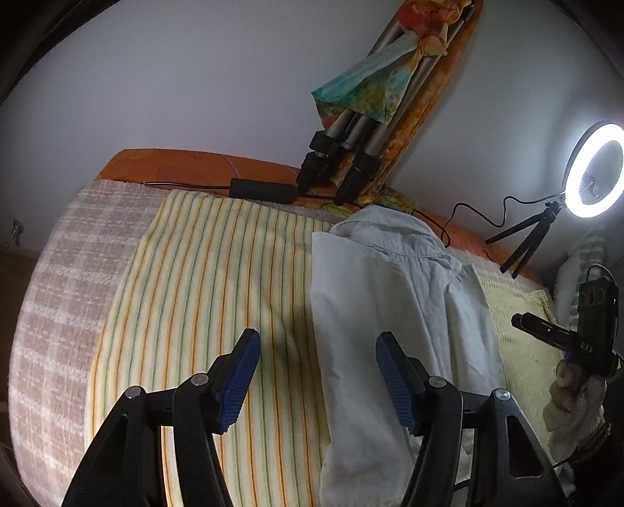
Need the closer of the point at <436, 269> and the point at <353, 291> to the camera. -> The point at <353, 291>
How far is the point at <484, 312> from where the picture was taken in cm? -> 24.1 cm
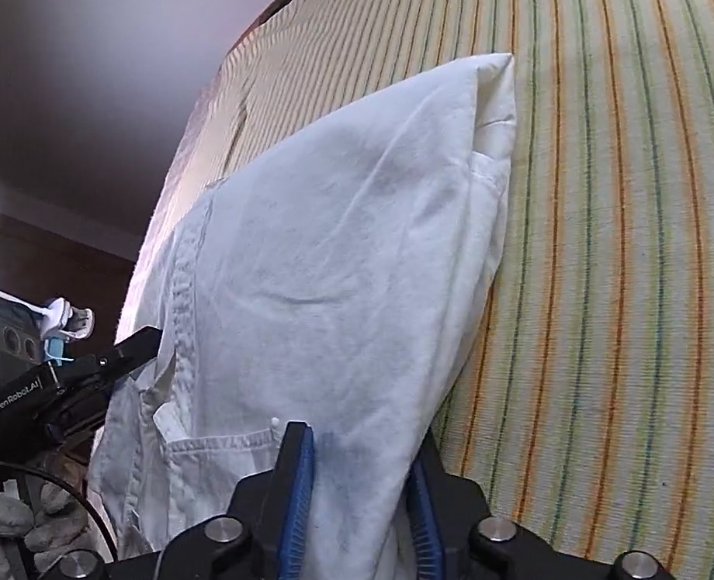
Need the closer of the point at <14, 336> and the point at <691, 483> to the camera. -> The point at <691, 483>
How far is the point at <249, 387> from where the picture was taken in cm? -> 14.4 cm
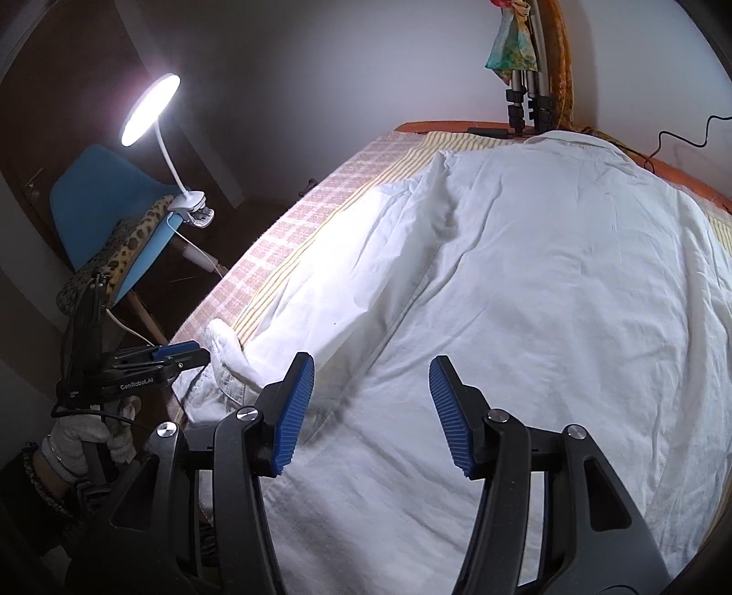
Need the closer of the point at <412, 170> and the point at <459, 419> to the camera. -> The point at <459, 419>
How far is the point at <283, 61> from where the picture was taken in cm? -> 55.3 cm
